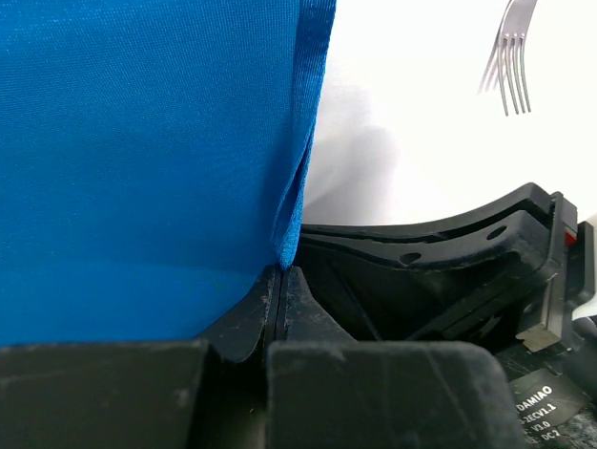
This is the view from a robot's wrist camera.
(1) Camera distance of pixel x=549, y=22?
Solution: 22.3 cm
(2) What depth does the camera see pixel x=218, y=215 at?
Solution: 15.9 cm
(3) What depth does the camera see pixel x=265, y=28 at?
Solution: 13.1 cm
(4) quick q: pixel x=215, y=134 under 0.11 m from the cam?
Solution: no
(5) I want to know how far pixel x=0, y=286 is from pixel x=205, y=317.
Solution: 8.4 cm
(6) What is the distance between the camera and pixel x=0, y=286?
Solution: 14.6 cm
